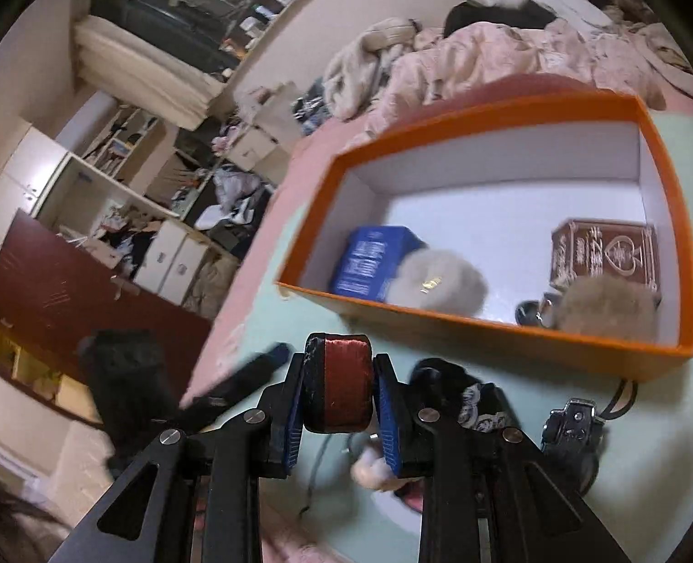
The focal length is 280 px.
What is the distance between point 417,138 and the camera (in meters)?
0.181

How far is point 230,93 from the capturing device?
1.404 m

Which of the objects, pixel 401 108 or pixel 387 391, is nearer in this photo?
pixel 387 391

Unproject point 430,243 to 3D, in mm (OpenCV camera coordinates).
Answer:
(64, -29, 208)

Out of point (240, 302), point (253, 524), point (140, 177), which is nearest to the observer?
point (253, 524)

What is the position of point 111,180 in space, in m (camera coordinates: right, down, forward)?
(-1.532, -0.687, 1.276)

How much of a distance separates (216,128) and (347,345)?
6.936 ft

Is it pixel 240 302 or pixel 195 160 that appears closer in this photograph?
pixel 240 302

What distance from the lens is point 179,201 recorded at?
5.501 feet

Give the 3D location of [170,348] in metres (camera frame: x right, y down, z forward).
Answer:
(-1.011, 0.376, 1.357)

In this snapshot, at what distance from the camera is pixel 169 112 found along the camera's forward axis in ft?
4.665

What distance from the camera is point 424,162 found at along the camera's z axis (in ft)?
0.666

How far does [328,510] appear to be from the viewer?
0.158 meters

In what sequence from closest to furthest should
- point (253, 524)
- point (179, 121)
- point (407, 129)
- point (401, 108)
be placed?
point (253, 524)
point (407, 129)
point (401, 108)
point (179, 121)

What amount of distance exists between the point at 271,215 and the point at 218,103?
3.866 feet

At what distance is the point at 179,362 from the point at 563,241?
1.712 metres

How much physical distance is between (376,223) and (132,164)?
2.442m

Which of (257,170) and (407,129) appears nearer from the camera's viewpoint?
(407,129)

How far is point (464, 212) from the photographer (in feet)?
0.646

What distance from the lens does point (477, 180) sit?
0.194 meters

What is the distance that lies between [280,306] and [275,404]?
24.3cm

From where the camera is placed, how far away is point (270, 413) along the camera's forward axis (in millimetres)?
79

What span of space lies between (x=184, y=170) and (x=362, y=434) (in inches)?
94.65
